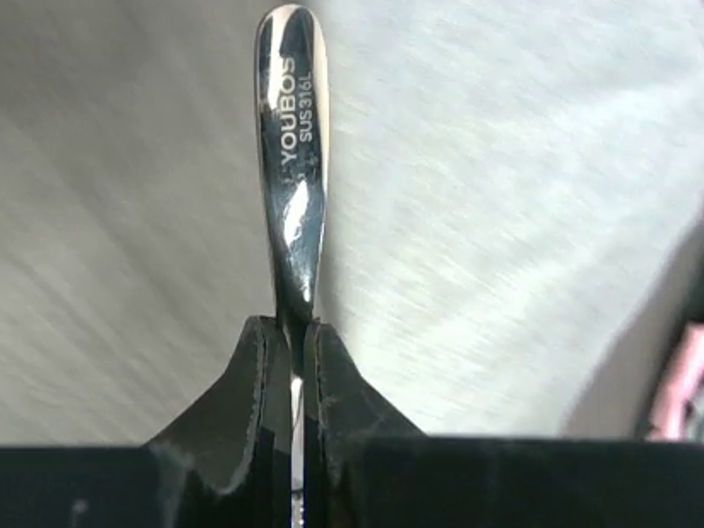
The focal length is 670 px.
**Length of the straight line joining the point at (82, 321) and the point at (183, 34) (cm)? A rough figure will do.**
My estimate is 9 centimeters.

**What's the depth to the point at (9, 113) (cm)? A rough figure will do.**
The depth is 16 centimeters.

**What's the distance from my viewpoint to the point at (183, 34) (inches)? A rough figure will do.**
About 7 inches.

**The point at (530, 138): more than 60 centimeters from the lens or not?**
nope

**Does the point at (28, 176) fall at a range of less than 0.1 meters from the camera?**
nope

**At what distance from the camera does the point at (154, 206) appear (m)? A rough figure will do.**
I'd say 0.20 meters.

